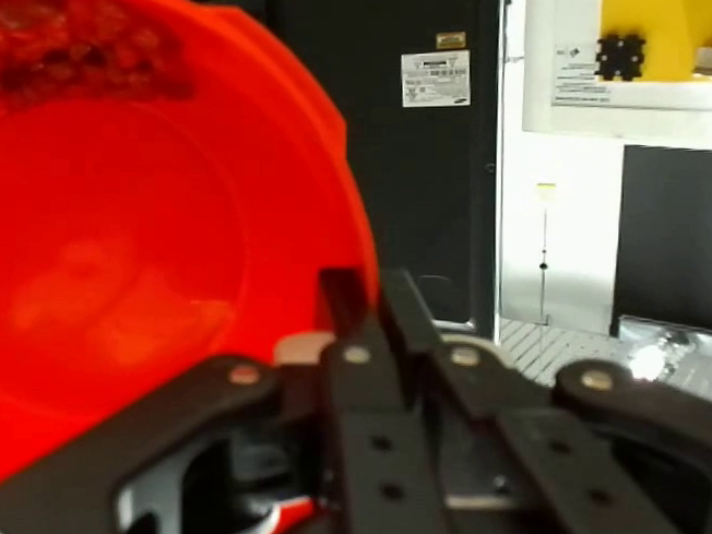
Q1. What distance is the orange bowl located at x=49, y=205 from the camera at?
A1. 7.9 inches.

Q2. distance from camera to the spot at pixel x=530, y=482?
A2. 3.8 inches.

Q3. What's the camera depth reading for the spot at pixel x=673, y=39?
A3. 39.8 inches.

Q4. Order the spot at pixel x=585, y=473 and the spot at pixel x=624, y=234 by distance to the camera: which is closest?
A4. The spot at pixel x=585, y=473.

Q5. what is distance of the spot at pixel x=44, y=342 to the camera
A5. 8.3 inches.

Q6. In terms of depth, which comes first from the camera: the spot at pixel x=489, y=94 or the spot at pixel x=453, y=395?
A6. The spot at pixel x=453, y=395.

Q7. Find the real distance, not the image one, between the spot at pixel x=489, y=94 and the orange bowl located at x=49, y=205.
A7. 38.9 inches.

